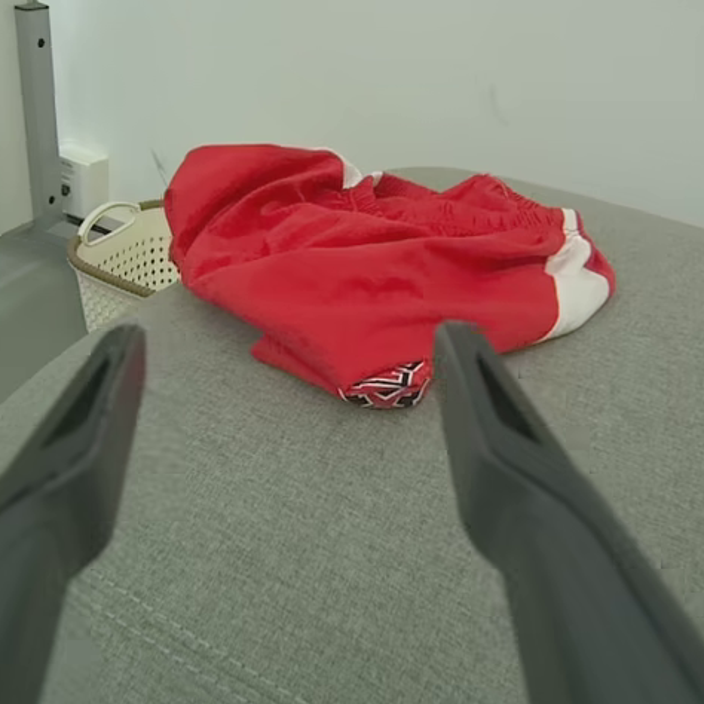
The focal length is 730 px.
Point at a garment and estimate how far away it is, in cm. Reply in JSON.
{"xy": [369, 259], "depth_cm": 32.4}
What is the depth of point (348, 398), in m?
0.300
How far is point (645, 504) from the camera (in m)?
0.260
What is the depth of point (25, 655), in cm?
6.8
